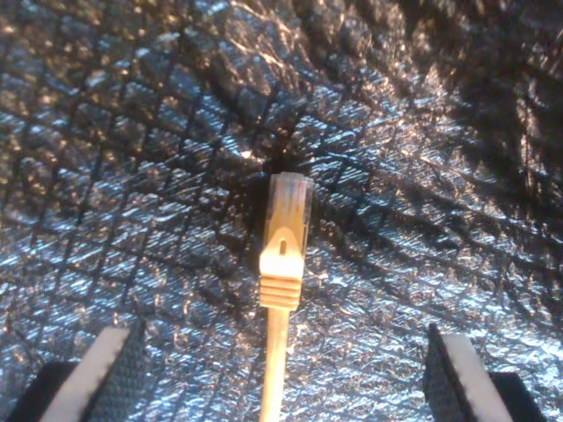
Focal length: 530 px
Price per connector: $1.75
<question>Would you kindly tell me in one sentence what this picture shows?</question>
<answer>It shows the plug end of a yellow-orange cable on a shiny dark surface, with two gripper fingers at the lower edges.</answer>
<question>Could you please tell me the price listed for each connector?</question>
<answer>$1.75</answer>
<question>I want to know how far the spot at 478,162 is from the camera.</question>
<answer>roughly 15.4 cm</answer>
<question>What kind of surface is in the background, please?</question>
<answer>A shiny, wrinkled black surface</answer>
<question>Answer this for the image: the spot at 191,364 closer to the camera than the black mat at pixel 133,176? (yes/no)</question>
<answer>no</answer>
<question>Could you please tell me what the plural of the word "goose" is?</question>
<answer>The plural of "goose" is "geese".</answer>
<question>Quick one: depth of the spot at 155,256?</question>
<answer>roughly 14.8 cm</answer>
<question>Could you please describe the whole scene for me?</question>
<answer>A yellow-orange cable with a clear plastic plug on its end lies on a dark, shiny, crinkled surface with a grid-like texture. Light glints off the surface in bluish and warm tones. Two blurry gripper fingertips, grey and black, show at the lower left and lower right.</answer>
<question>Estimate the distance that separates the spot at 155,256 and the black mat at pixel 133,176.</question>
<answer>roughly 2.3 cm</answer>
